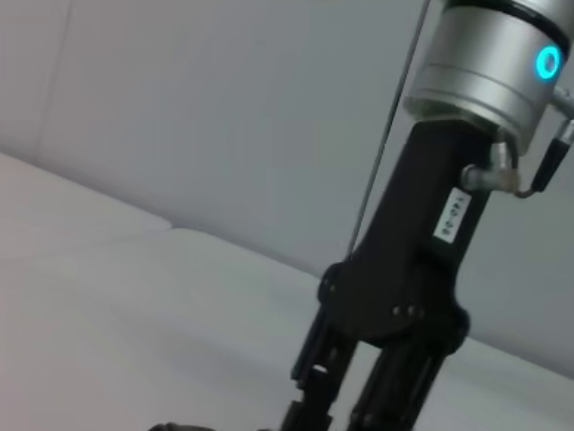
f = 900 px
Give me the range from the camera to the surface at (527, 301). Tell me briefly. Roughly 0.806 meters.
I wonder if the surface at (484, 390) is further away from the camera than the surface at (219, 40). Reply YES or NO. NO
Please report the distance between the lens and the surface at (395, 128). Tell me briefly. 0.834 meters, roughly.
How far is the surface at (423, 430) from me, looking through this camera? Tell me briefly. Around 0.595 meters.
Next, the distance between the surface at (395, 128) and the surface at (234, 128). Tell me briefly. roughly 0.168 meters
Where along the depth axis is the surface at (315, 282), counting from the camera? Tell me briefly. That's 0.860 meters.
